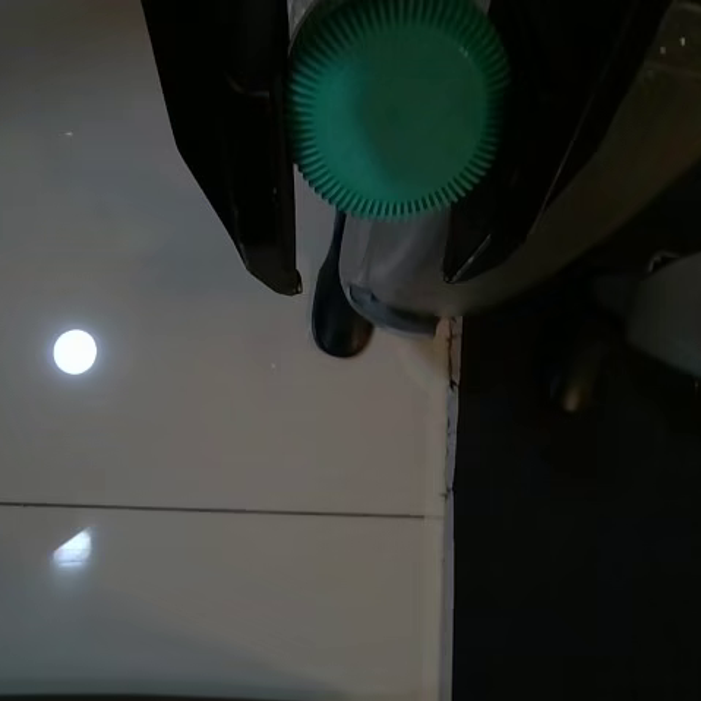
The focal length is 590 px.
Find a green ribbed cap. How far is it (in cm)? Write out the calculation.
Position in the image: (397, 101)
Opposite edges: (289, 109), (505, 109)
Span in pixels = 505 - 289 = 216 px
Physical span ≈ 2.9 cm
Distance from the camera = focal length * physical span / span in pixels = 590 * 2.9 / 216 = 7.9 cm
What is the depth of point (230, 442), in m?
0.613
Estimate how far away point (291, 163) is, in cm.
8.1
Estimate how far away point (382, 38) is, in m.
0.074
